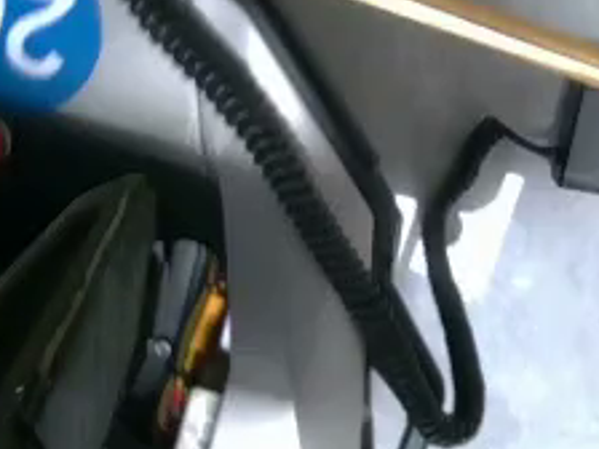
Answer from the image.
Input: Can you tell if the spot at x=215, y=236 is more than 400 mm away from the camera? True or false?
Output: true
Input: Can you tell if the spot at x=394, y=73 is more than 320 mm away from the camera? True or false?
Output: true
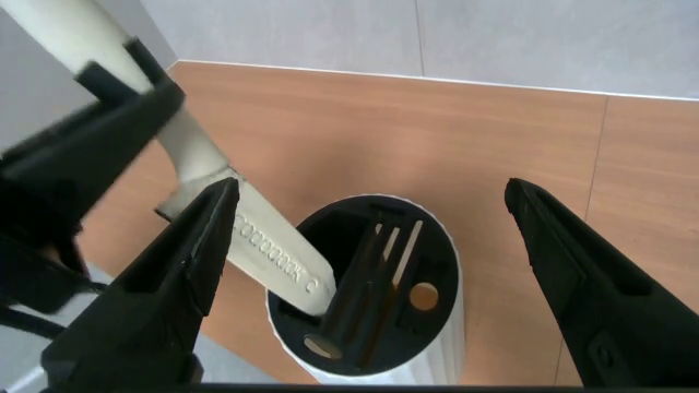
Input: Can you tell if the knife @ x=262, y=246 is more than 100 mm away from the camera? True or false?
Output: true
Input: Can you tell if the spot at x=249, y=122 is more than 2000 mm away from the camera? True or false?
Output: false
